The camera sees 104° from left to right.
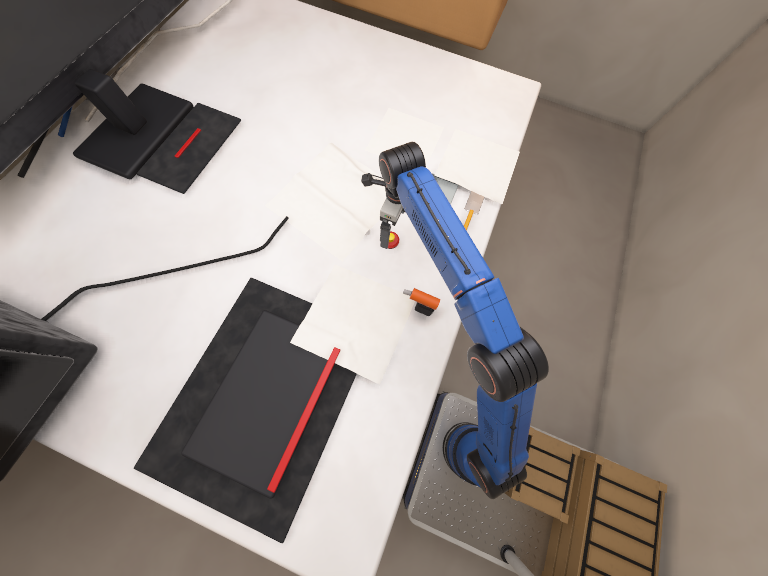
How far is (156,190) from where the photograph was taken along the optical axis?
108.6cm

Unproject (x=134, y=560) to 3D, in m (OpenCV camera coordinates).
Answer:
(-1.102, 1.203, 1.325)

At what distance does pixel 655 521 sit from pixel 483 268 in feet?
4.169

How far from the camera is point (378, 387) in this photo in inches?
35.69

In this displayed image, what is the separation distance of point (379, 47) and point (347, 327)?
1315mm

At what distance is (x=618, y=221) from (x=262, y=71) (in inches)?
90.00

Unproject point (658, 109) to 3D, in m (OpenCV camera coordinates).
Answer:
(1.949, -1.268, 2.131)

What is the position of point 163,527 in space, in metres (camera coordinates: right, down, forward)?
(-1.005, 1.092, 1.368)

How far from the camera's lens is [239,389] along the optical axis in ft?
2.819

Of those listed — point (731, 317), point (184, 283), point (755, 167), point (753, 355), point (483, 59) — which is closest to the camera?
point (184, 283)

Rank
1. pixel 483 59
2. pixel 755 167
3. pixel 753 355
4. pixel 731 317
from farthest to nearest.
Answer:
pixel 483 59 → pixel 755 167 → pixel 731 317 → pixel 753 355

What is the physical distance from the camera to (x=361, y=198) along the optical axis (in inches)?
43.98

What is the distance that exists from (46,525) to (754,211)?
3364mm

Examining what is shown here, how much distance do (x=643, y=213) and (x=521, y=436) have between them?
1.988m

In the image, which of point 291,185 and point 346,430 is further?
point 291,185

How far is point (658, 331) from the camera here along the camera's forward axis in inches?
57.86

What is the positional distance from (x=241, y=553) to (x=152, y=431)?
94.6cm

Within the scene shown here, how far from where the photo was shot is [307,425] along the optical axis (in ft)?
2.806

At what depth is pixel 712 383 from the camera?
1.145 m

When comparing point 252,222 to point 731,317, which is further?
point 731,317

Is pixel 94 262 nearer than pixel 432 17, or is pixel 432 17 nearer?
pixel 94 262

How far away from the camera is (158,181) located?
1085 mm

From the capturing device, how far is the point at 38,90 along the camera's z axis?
34.73 inches
